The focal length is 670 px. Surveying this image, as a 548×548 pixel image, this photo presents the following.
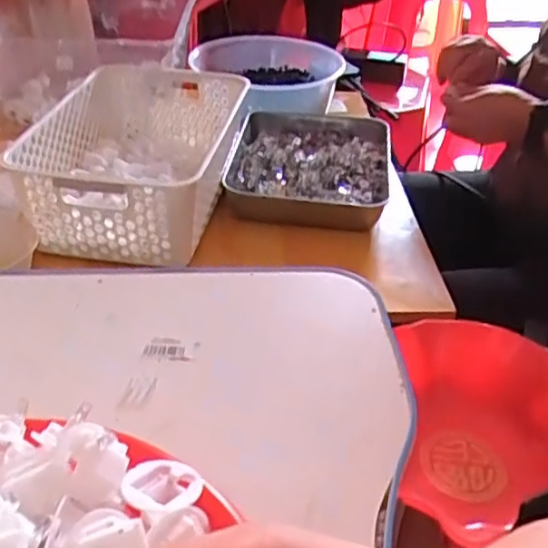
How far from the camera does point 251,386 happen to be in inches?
15.99

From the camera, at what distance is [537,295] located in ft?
2.89

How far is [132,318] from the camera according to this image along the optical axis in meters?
0.43

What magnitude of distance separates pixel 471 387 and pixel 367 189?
1.121 feet

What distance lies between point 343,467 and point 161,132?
0.68m

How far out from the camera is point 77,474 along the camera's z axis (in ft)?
0.88

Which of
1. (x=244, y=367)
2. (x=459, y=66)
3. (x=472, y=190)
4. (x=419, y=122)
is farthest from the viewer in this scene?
(x=419, y=122)

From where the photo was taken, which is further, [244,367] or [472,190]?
[472,190]

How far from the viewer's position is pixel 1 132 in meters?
1.04

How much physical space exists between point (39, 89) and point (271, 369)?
872 mm

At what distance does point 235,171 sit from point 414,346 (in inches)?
14.36

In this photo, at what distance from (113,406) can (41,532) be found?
0.413ft

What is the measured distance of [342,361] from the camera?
0.43 meters

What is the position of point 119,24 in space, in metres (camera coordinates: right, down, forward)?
(-0.280, -0.453, 1.206)

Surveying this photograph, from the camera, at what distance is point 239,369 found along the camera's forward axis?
16.22 inches

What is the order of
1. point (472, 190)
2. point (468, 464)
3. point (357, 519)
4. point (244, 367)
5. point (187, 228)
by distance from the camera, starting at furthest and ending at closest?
point (472, 190), point (187, 228), point (468, 464), point (244, 367), point (357, 519)

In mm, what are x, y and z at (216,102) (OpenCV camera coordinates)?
(-79, -235, 914)

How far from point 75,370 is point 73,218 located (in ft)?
1.07

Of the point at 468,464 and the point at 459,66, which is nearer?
the point at 468,464

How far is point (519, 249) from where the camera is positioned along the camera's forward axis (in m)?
0.95

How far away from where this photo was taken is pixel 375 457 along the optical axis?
398 mm

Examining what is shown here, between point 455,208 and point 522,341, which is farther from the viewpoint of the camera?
point 455,208

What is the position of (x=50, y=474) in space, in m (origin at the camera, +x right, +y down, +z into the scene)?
(-0.089, 0.080, 0.267)
